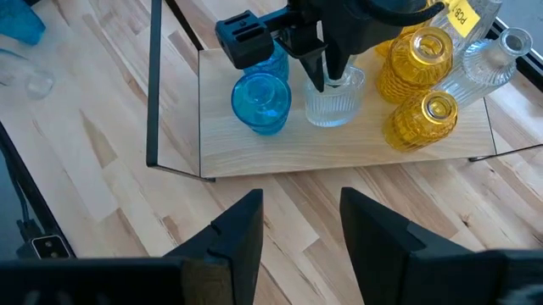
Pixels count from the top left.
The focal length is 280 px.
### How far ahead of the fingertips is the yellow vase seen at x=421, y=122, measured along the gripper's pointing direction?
Looks like 19.2 centimetres.

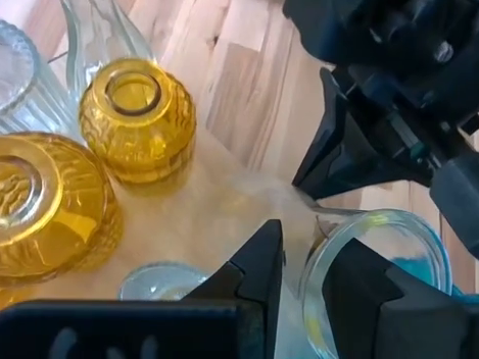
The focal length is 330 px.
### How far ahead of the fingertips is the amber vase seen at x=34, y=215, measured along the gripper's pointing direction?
Looks like 2.0 centimetres.

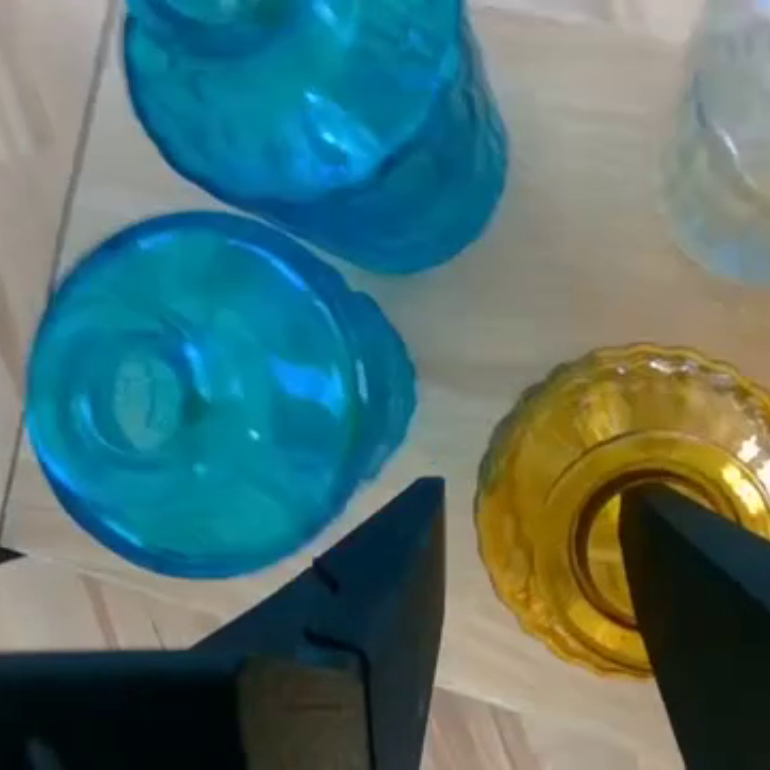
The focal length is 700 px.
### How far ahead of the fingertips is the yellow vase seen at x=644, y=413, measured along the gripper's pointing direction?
Looks like 0.7 centimetres.

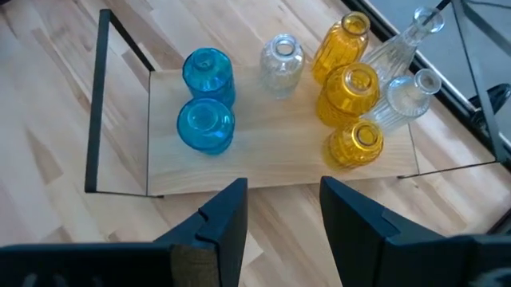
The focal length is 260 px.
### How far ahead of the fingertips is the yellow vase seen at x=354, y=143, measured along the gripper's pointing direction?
Looks like 18.7 centimetres.

